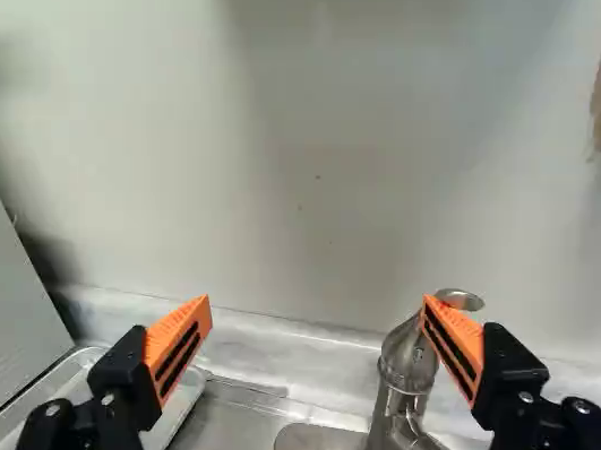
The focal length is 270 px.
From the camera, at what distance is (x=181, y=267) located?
15.36 inches

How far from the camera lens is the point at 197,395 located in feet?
1.174

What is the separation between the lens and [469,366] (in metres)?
0.117

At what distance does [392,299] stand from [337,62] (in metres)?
0.260

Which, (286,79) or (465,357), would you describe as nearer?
(465,357)

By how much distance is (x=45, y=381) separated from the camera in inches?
14.78

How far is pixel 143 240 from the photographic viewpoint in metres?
0.388

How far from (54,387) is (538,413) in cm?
55.1

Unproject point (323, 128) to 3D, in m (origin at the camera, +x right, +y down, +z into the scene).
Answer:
(0.022, -0.094, 0.269)

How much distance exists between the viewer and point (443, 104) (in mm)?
234

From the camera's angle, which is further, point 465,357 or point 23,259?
point 23,259

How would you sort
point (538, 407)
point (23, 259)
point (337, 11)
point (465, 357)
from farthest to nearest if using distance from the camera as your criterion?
point (23, 259) → point (337, 11) → point (465, 357) → point (538, 407)

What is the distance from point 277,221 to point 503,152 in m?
0.234

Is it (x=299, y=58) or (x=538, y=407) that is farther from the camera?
(x=299, y=58)

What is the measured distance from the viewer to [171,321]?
0.144 meters

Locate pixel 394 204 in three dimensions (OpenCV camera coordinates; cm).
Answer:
(9.8, -2.1, 27.8)

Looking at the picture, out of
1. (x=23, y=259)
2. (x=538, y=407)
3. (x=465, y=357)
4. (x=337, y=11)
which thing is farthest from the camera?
(x=23, y=259)

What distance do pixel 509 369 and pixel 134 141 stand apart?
394 mm

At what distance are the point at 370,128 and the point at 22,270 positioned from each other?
0.463m

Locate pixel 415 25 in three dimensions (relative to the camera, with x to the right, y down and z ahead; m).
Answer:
(0.093, -0.161, 0.219)

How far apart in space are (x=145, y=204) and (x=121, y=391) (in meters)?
0.305

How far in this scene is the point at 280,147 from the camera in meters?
0.287

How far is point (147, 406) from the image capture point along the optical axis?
4.50 inches
